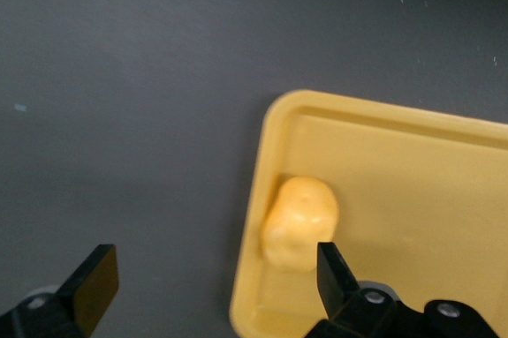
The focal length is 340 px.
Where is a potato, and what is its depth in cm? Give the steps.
Position in the image: (299, 220)
Opposite edges: (278, 268), (322, 180)
Span in the image = √((322 - 278)² + (268 - 180)²) = 98 px
True span ≈ 9.4 cm
Depth = focal length × true span / span in the image = 340 × 9.4 / 98 = 32.6 cm
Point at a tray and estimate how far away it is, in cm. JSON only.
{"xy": [414, 186], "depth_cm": 34.2}
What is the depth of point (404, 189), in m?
0.34
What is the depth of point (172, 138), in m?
0.36
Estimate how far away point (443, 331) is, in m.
0.09
